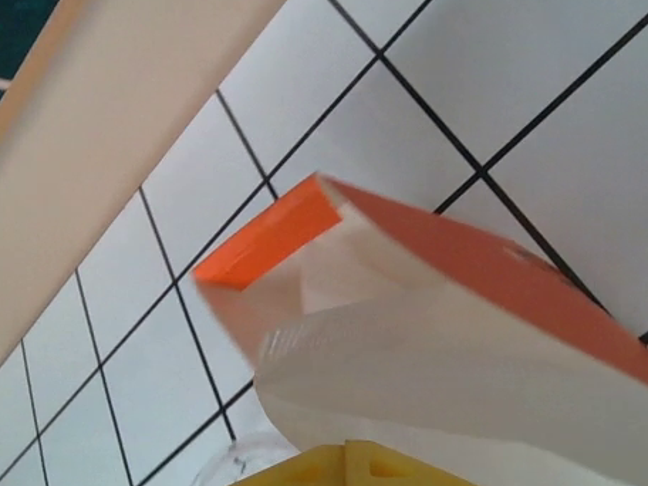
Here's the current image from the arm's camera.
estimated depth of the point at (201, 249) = 375 mm
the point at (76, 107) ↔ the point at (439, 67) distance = 240 mm
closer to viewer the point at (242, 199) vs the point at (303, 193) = the point at (303, 193)
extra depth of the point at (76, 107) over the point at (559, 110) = 133 mm
